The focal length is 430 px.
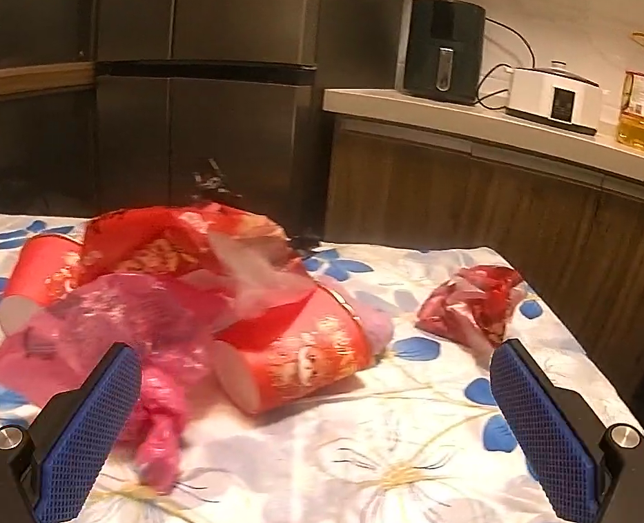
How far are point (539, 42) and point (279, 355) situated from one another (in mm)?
1350

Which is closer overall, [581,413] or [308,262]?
[581,413]

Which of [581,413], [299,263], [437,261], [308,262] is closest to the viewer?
[581,413]

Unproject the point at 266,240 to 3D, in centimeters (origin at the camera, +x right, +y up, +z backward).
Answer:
(-3.6, 1.3, -27.1)

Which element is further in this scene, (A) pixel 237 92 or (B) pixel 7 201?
(B) pixel 7 201

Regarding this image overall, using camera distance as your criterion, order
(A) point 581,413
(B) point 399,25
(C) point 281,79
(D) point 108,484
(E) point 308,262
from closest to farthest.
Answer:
1. (A) point 581,413
2. (D) point 108,484
3. (E) point 308,262
4. (C) point 281,79
5. (B) point 399,25

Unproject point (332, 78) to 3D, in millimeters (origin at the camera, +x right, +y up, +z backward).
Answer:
(25, 426, -932)

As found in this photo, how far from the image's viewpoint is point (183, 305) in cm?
22.0

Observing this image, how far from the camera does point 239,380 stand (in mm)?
240

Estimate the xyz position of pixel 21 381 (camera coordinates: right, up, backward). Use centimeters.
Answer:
(-16.1, -6.8, -18.3)

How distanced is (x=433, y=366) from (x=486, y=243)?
0.653 meters

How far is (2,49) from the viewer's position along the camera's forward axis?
83.2 cm

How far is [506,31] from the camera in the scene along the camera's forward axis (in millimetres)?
1130

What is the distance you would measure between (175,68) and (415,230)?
2.275 feet

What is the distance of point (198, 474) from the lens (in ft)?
0.673

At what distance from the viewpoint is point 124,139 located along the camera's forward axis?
1076 millimetres

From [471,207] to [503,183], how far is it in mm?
89

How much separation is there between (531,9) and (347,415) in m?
1.380

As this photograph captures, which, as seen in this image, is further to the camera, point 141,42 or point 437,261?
point 141,42

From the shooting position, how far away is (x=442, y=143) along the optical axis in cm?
85.7

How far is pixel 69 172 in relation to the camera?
47.55 inches

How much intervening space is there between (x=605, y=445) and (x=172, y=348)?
21.1cm

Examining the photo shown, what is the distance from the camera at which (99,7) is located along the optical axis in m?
0.966
